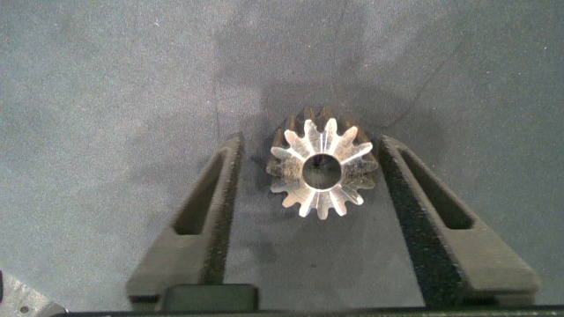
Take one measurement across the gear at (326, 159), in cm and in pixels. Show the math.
Physical size ~ 4.0 cm
Opposite edges: (283, 201), (359, 129)
Size in pixels = sqrt((359 - 283)**2 + (201 - 129)**2) = 105 px
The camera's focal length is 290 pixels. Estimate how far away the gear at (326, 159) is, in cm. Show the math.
Depth = focal length * physical size / size in pixels = 290 * 4.0 / 105 = 11.0 cm
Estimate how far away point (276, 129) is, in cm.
12.7
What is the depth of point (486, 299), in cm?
6.2
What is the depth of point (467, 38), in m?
0.109
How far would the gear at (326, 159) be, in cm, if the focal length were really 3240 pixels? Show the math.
Depth = focal length * physical size / size in pixels = 3240 * 4.0 / 105 = 123.4 cm
